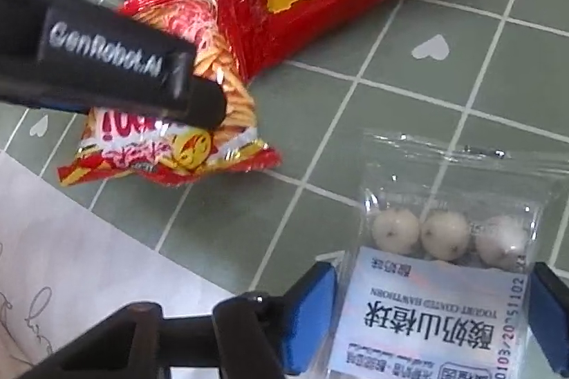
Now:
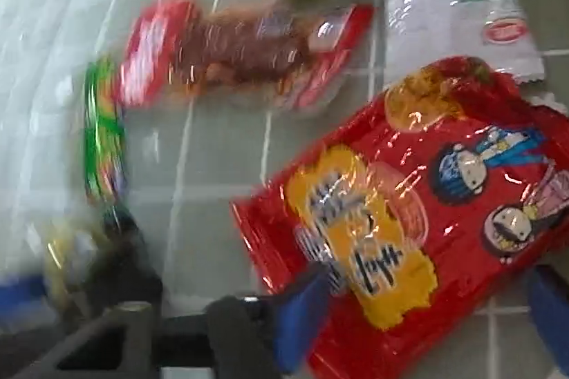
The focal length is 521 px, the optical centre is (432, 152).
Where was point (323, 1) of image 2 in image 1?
out of view
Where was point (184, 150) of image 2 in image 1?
out of view
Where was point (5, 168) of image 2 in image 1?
out of view
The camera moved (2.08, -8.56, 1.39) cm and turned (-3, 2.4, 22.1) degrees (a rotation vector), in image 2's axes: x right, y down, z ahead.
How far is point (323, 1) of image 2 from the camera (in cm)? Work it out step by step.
In image 1: out of view, so can't triangulate
Depth by eye: about 23.4 cm
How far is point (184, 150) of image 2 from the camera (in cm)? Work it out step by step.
In image 1: out of view, so can't triangulate
Depth by eye: about 22.6 cm
